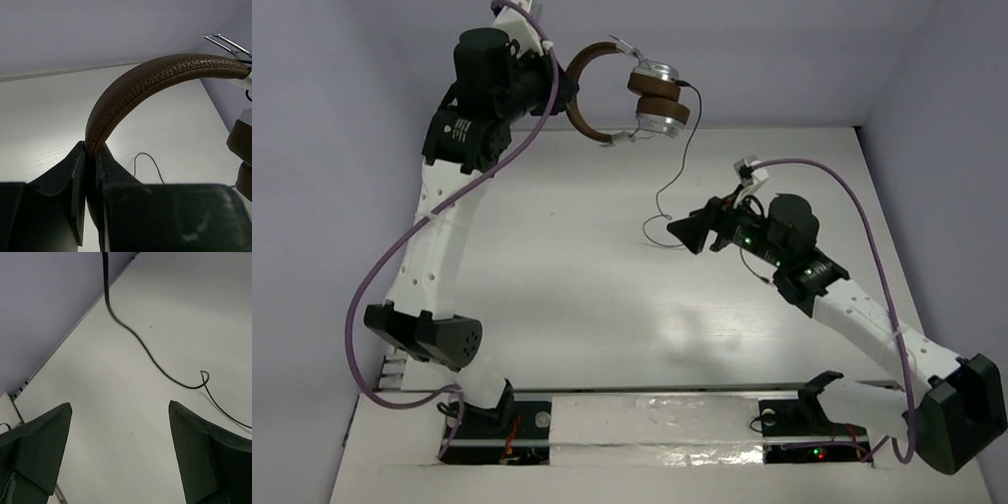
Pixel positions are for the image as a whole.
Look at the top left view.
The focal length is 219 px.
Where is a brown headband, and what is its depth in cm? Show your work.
Location: (144, 84)
Endpoints: (86, 125), (220, 56)
Apparent span = √((220 - 86)² + (125 - 56)²) = 151 px
Actual span ≈ 8.2 cm
Depth = focal length · actual span / apparent span = 219 · 8.2 / 151 = 11.9 cm
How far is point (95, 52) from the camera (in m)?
0.667
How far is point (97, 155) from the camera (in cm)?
11.3
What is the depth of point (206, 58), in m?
0.113
